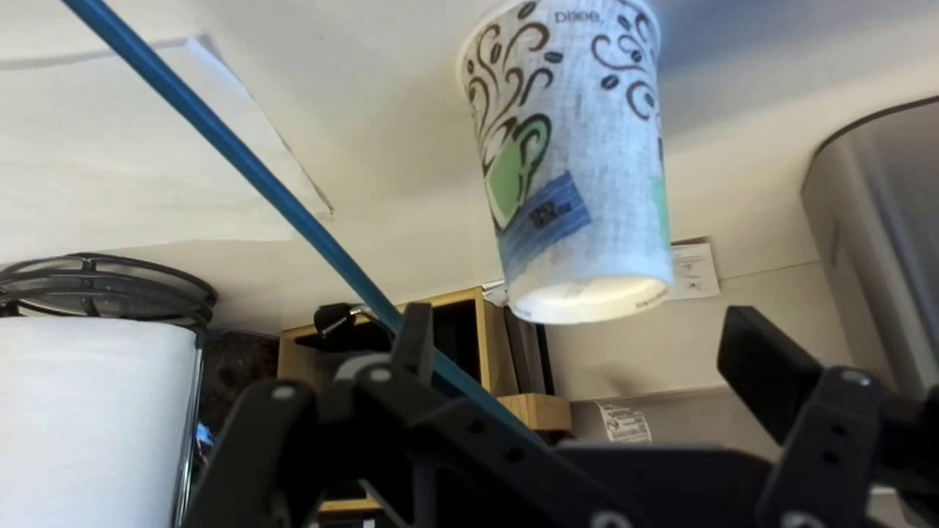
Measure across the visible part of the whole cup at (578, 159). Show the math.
Actual size ≈ 7.3 cm
Edges: (481, 165), (662, 155)
Size in the image = √((662 − 481)² + (165 − 155)²) = 181 px
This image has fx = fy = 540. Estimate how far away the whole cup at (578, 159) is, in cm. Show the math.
Distance from the camera = focal length × actual size ÷ size in the image = 540 × 7.3 ÷ 181 = 21.8 cm
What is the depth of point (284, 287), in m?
0.483
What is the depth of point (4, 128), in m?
0.261
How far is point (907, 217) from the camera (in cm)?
27.4
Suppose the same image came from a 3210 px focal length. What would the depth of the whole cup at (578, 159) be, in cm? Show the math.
Distance from the camera = focal length × actual size ÷ size in the image = 3210 × 7.3 ÷ 181 = 129.5 cm
